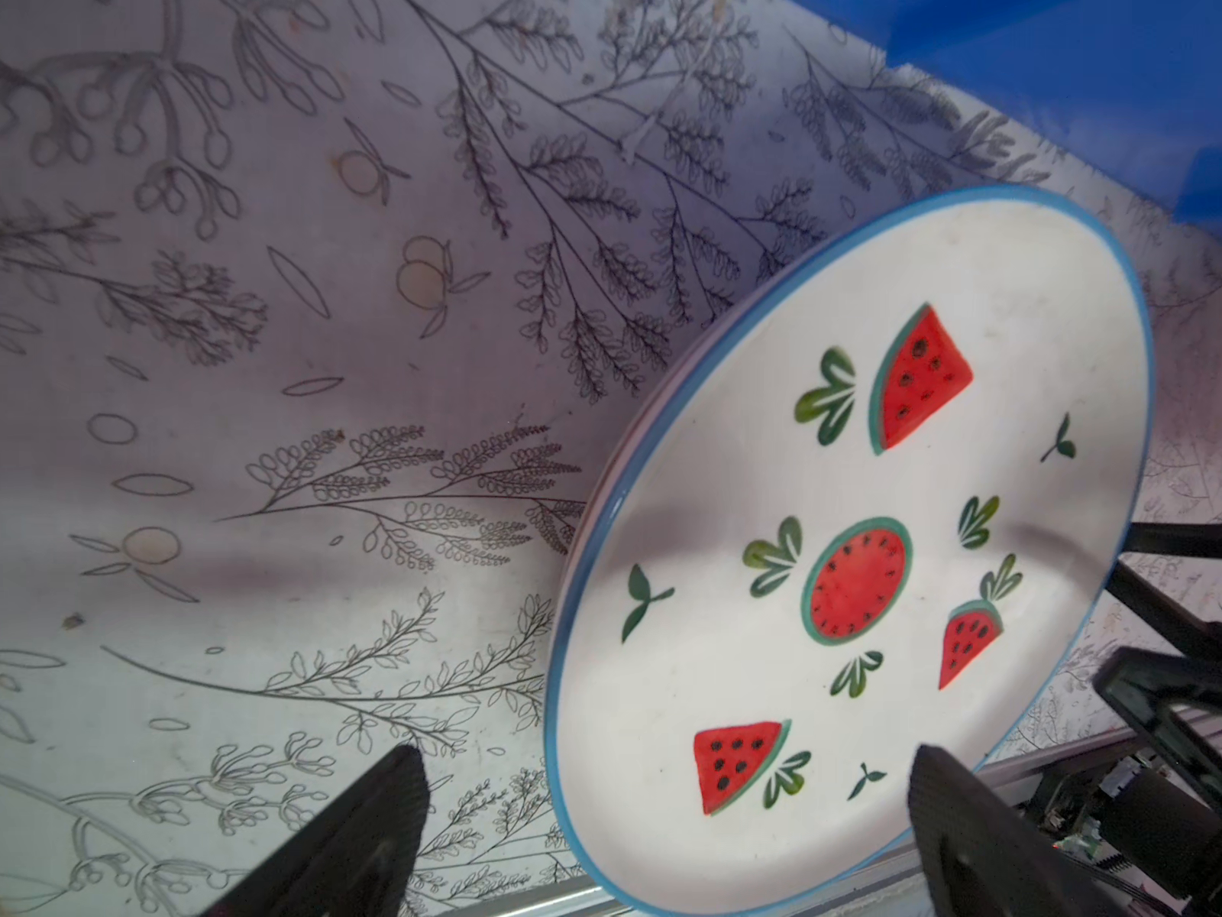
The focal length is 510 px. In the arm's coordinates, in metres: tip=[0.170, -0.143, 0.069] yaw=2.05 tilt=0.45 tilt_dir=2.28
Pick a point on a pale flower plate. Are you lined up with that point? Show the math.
Pale flower plate: pixel (857, 517)
Where the gripper would land: (614, 678)
Offset right in the picture ~ 0.074 m
Offset up in the picture ~ 0.023 m
Picture right, in the arm's axes = (cos(yaw), sin(yaw)) = (cos(2.05), sin(2.05)) = (-0.461, 0.887)
Picture up, in the arm's axes = (-sin(yaw), cos(yaw)) = (-0.887, -0.461)
Move = offset right * picture right + offset up * picture up = 0.074 * (-0.461, 0.887) + 0.023 * (-0.887, -0.461) = (-0.055, 0.055) m
New position = tip + move = (0.170, -0.143) + (-0.055, 0.055) = (0.115, -0.088) m
Distance to move = sqrt((-0.055)**2 + 0.055**2) = 0.078 m
Lined up (within 0.02 m)? 0.078 >= 0.02, so no
